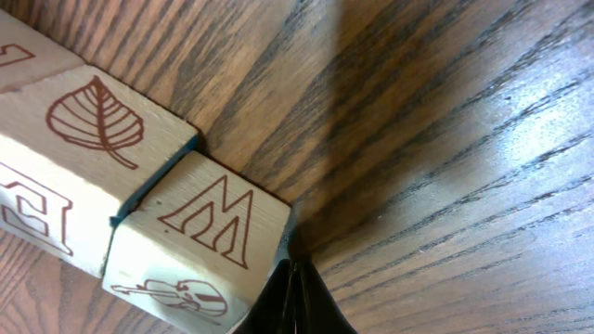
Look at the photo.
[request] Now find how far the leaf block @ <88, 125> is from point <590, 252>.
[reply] Measured point to point, point <590, 252> and the leaf block @ <88, 125> are 11.5 cm apart.
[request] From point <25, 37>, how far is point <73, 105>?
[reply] Measured in 3D, the distance from point <25, 37> to point <73, 105> is 2.1 cm.
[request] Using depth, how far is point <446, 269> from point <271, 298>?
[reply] The Euclidean distance from point <446, 269> to point <271, 298> measures 5.0 cm.
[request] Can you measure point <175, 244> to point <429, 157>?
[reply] The Euclidean distance from point <175, 244> to point <429, 157> measures 5.7 cm.
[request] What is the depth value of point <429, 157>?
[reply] The image puts point <429, 157> at a depth of 6.5 cm.
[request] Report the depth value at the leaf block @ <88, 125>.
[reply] In camera coordinates, the leaf block @ <88, 125> has a depth of 6.2 cm.
